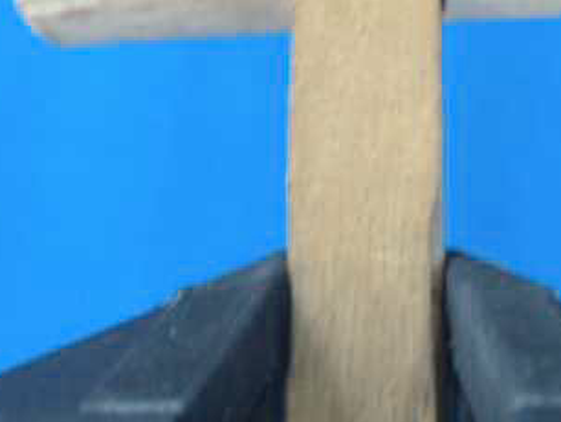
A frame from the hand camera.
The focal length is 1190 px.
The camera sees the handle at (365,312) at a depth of 13.4 centimeters.
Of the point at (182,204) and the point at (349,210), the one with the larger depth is the point at (182,204).
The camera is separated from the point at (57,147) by 28.5 centimeters.
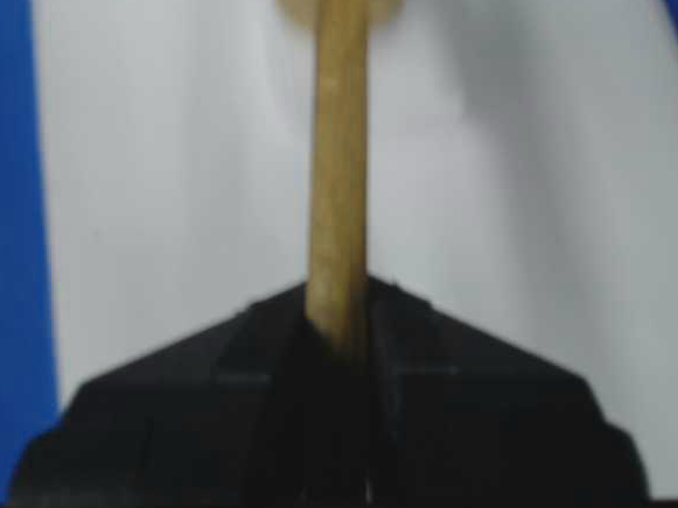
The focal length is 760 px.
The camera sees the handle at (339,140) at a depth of 12.8 centimeters.
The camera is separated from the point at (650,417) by 23.9 centimeters.
